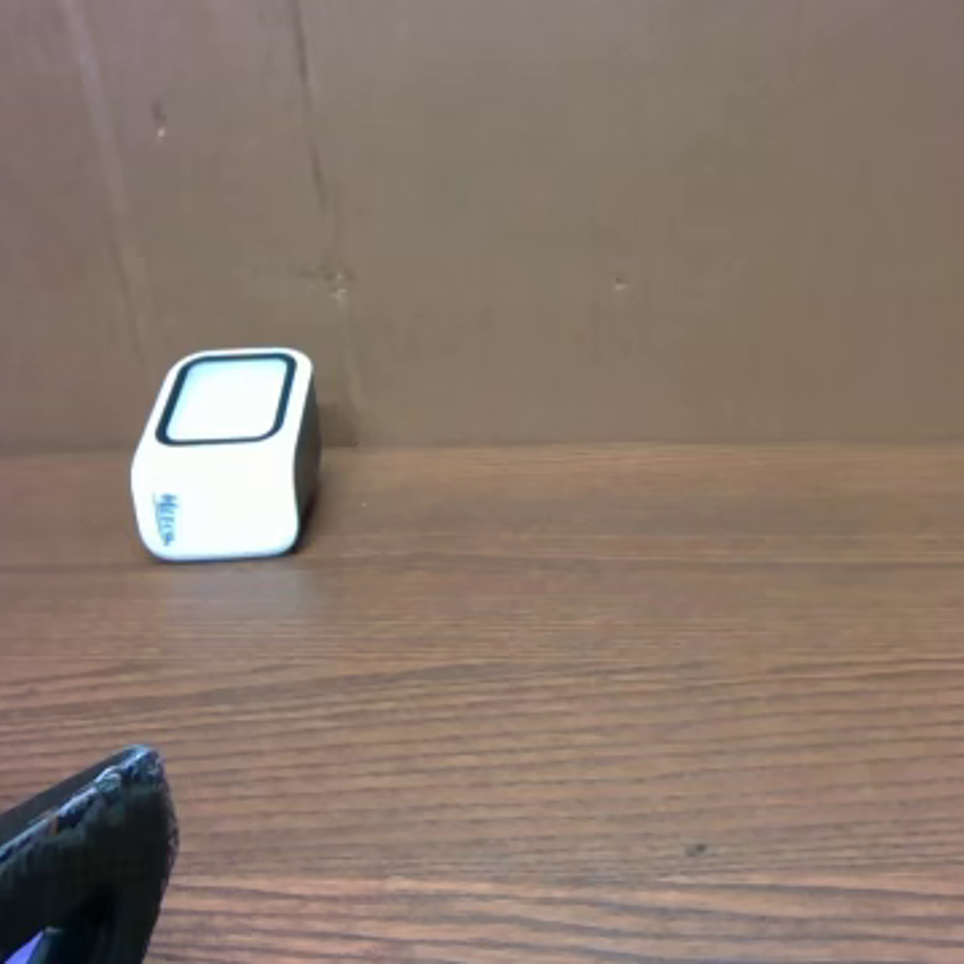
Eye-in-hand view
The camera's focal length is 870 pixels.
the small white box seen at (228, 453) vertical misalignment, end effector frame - 11.7 cm down
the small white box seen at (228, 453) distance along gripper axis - 37.3 cm
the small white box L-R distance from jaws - 20.3 cm left
